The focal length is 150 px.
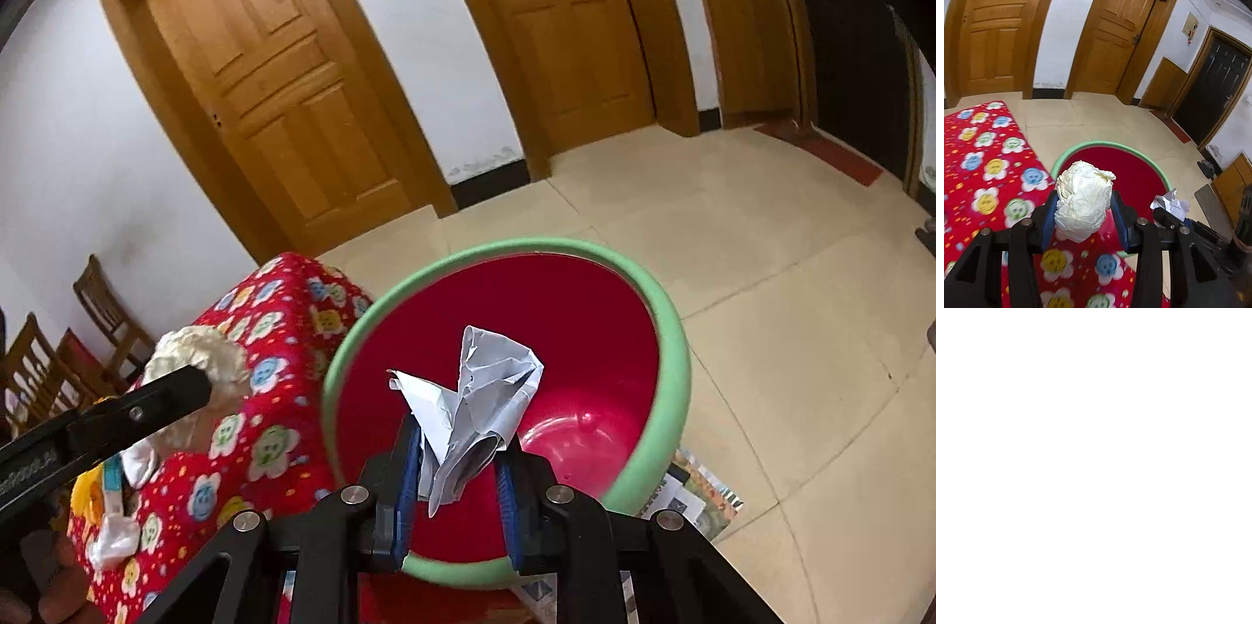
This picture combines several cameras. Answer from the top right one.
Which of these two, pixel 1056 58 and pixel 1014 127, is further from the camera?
pixel 1056 58

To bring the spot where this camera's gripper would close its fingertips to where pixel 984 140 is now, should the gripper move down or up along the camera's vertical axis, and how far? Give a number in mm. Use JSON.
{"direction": "up", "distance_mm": 61}

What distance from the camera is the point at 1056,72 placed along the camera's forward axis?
4.068ft

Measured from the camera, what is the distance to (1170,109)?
2263 millimetres

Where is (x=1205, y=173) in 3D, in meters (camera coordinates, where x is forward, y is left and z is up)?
(1.493, -1.396, -0.240)

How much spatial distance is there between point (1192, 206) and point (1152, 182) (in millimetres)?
1129

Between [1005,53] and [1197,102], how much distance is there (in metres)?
2.75

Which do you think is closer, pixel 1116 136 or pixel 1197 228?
pixel 1197 228

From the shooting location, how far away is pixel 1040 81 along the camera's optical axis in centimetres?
124.0

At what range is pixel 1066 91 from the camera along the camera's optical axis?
4.795 ft

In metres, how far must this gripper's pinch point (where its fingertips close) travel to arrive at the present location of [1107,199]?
0.03

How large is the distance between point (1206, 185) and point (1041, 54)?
7.267ft

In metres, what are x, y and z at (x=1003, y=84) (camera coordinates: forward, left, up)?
(1.200, 1.010, 0.763)

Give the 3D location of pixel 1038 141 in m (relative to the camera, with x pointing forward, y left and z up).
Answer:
(0.992, 0.426, 0.092)

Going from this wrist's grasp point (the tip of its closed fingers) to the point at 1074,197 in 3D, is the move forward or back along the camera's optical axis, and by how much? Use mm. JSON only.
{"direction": "back", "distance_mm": 32}

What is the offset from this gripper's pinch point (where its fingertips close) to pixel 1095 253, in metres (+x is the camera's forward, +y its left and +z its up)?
(0.009, -0.009, -0.075)

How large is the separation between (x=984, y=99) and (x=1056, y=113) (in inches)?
33.14

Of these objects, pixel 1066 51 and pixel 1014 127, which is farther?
pixel 1066 51

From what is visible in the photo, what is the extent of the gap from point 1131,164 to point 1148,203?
4.20 inches

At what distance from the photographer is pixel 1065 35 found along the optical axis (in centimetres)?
96.9

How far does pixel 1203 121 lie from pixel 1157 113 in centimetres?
82.1

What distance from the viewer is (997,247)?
0.05 meters

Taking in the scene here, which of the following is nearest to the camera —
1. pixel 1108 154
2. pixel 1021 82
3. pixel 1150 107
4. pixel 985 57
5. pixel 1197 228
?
pixel 1197 228

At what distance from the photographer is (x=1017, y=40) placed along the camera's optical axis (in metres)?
0.92

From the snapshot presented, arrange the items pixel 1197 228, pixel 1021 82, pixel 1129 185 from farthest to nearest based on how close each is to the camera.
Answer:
pixel 1021 82, pixel 1129 185, pixel 1197 228

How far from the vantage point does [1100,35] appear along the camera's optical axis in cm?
127.0

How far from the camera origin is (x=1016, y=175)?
0.17m
